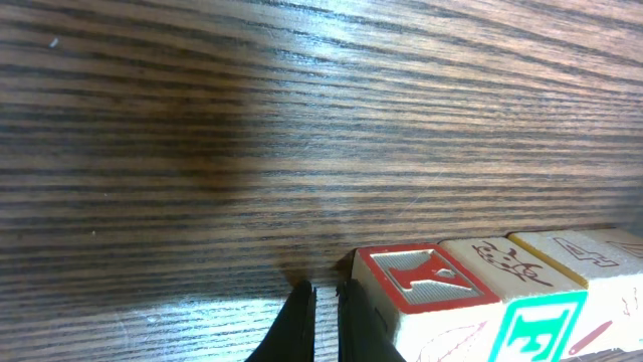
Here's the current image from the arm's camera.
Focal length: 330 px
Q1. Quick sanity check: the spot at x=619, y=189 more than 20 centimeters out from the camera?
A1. no

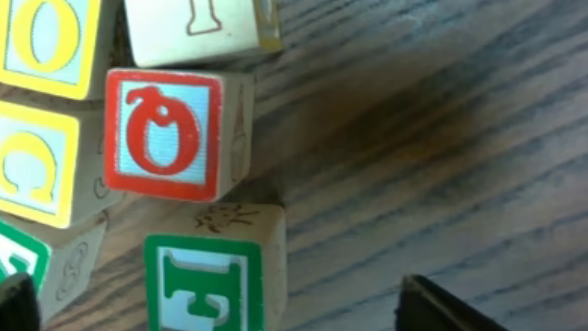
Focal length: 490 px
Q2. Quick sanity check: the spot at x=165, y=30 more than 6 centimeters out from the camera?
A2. yes

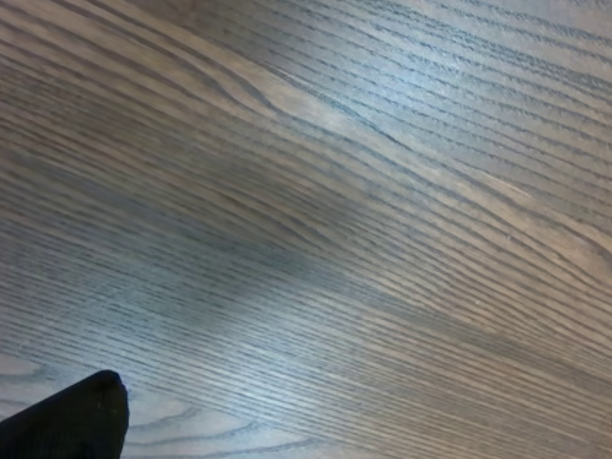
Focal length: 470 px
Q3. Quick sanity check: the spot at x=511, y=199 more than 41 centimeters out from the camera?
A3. no

